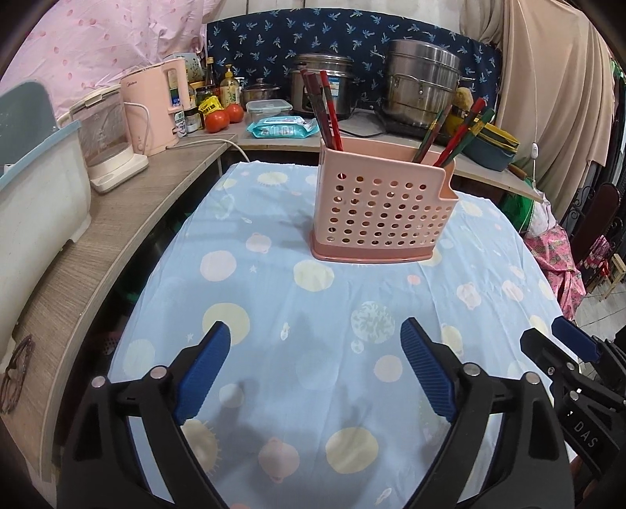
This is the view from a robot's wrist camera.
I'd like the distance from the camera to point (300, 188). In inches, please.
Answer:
Point (300, 188) sits about 17.2 inches away.
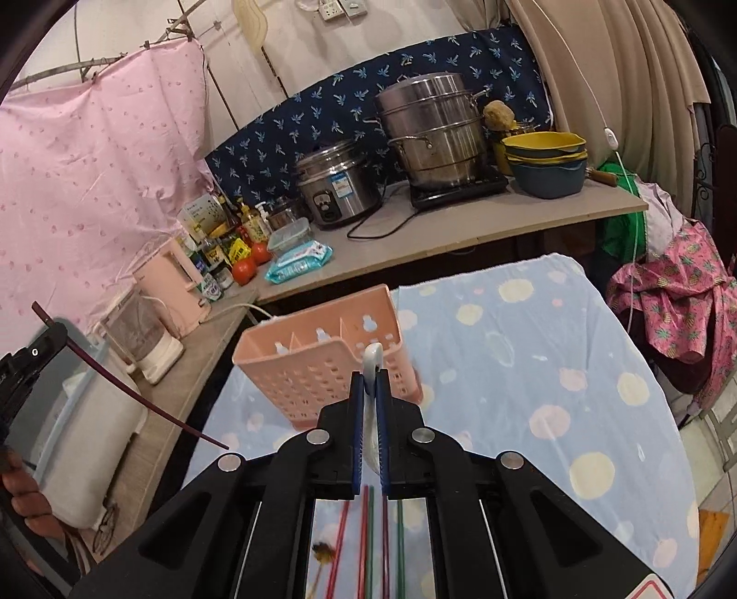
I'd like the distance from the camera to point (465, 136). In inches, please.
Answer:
Point (465, 136) sits about 24.3 inches away.
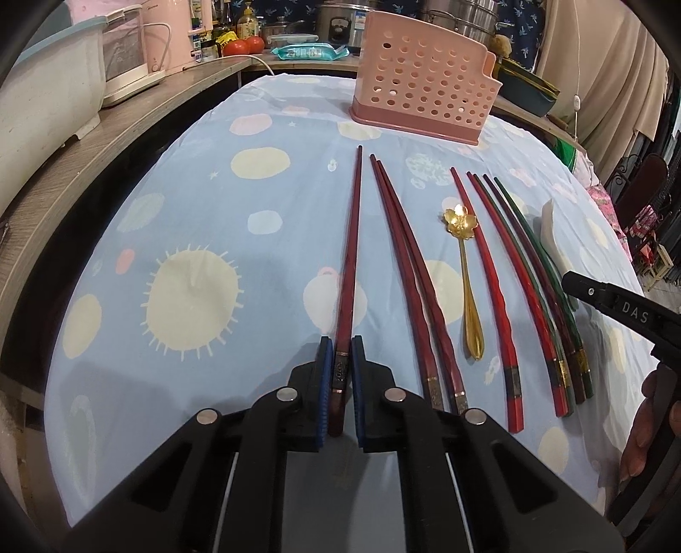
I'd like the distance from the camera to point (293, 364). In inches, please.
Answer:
Point (293, 364) sits about 4.7 inches away.
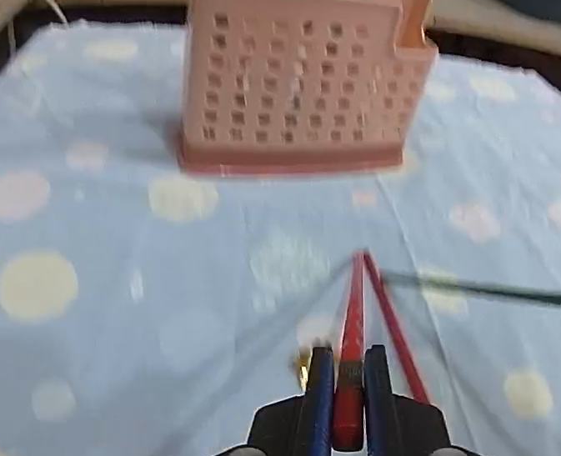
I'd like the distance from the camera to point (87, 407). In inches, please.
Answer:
Point (87, 407) sits about 9.4 inches away.
